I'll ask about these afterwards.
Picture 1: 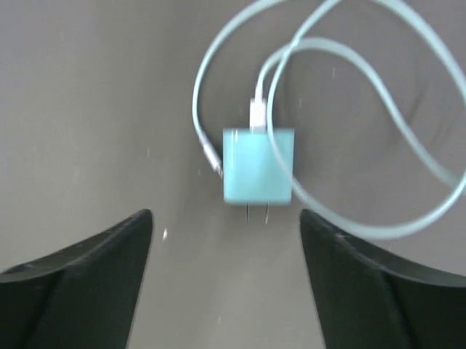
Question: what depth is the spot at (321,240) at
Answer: 11.6 cm

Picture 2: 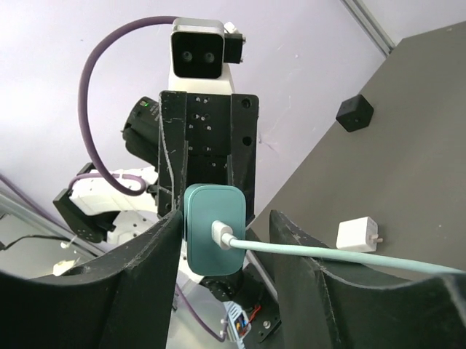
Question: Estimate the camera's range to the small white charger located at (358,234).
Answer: 47.0 cm

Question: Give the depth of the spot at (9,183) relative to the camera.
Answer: 73.4 cm

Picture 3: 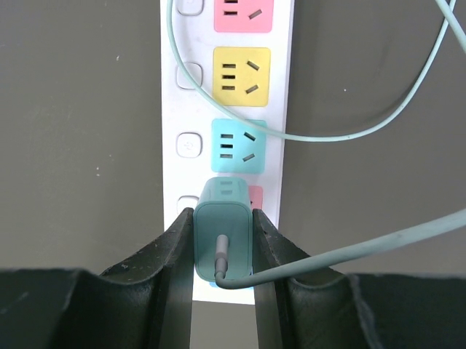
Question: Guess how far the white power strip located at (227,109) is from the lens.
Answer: 17.5 cm

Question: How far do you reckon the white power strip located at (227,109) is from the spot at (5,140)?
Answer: 18.4 cm

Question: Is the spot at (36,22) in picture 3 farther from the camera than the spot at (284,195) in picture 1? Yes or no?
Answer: Yes

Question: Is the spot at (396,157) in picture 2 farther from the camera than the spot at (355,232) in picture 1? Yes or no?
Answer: Yes

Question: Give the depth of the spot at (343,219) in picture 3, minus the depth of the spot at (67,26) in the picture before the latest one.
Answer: -46.5 cm

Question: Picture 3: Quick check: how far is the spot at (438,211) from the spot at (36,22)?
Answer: 32.5 cm

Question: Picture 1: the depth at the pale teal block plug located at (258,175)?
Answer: 16.6 cm

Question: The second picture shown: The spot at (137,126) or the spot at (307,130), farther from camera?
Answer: The spot at (307,130)

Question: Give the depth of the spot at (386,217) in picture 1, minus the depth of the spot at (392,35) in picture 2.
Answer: -64.8 cm

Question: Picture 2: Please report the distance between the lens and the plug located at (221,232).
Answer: 12.5 cm

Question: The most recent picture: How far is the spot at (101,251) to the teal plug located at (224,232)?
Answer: 15.9 cm

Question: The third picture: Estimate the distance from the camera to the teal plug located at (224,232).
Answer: 12.9 cm

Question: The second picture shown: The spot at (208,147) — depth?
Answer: 23.3 cm

